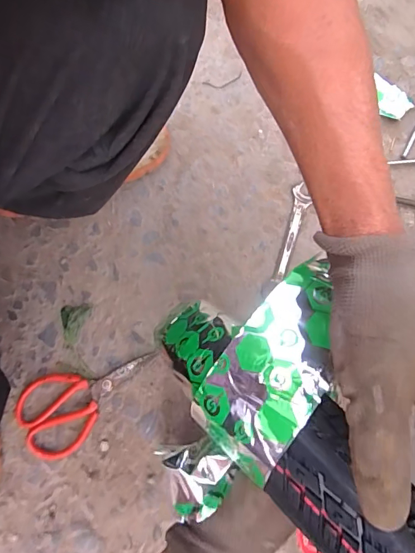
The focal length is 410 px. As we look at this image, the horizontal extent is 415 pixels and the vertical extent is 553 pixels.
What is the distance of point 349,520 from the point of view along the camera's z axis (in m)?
0.261

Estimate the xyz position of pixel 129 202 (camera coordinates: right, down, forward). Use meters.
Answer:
(-0.118, -0.127, 0.641)

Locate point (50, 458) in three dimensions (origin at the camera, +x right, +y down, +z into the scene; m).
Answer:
(-0.201, 0.222, 0.611)

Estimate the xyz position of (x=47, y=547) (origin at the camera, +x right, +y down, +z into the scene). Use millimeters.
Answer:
(-199, 328, 619)

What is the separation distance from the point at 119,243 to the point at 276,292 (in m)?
0.387

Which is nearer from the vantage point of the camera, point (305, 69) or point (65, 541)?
point (305, 69)

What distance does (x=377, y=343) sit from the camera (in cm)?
20.3

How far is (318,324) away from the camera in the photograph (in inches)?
11.56

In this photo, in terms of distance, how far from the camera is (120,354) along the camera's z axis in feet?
2.061

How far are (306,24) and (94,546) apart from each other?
0.658 metres

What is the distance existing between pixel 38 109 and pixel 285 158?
0.459m

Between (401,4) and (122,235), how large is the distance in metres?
0.648

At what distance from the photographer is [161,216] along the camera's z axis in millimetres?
645

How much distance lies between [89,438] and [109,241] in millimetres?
274

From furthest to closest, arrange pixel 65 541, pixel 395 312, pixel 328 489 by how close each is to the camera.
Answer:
pixel 65 541
pixel 328 489
pixel 395 312

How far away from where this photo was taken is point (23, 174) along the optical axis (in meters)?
0.359

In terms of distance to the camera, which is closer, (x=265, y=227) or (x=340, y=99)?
(x=340, y=99)

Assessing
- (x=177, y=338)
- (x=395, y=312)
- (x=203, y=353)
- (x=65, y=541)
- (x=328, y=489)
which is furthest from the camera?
(x=65, y=541)

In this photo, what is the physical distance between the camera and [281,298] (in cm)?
30.2

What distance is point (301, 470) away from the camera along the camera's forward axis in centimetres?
27.0

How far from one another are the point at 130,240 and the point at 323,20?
0.473 meters

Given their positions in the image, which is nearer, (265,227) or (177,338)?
(177,338)

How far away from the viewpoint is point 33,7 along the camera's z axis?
217 mm
